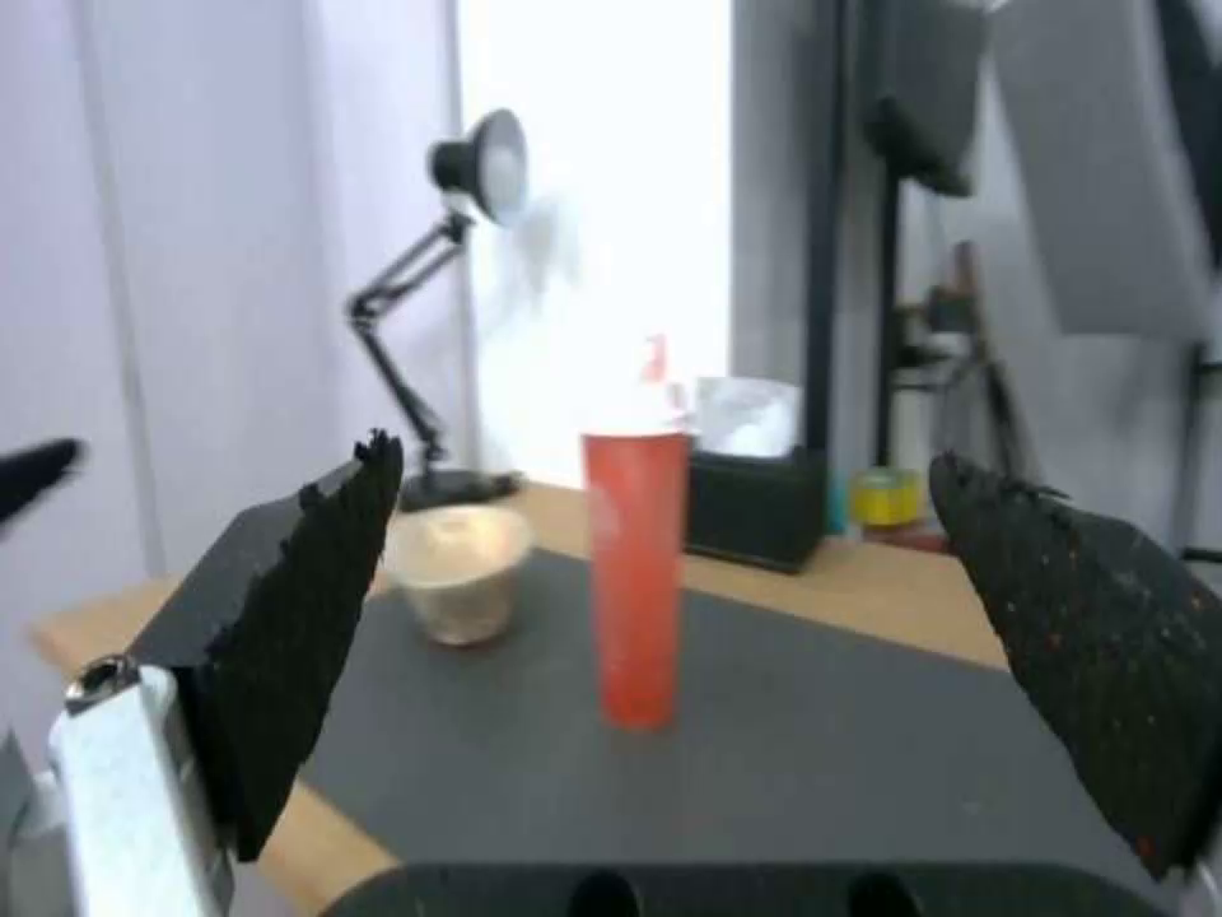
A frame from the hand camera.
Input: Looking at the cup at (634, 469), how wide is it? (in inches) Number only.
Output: 2.5
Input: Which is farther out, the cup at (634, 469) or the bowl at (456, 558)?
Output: bowl
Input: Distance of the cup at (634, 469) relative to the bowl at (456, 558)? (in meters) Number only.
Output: 0.332
